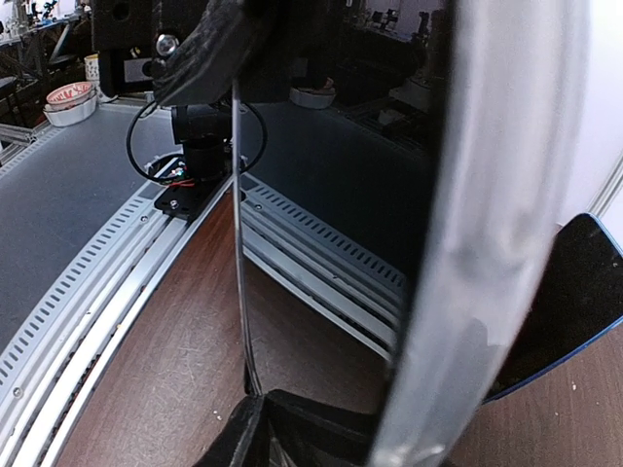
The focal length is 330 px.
Pixel (131, 428) sits 226mm from the camera.
The extra depth of pixel (493, 432) over pixel (153, 47) is 179mm.
The z-distance from the camera to pixel (472, 430) is 263mm.
Pixel (153, 47) and pixel (131, 428) are 296mm apart.
The depth of pixel (222, 423) is 249mm.
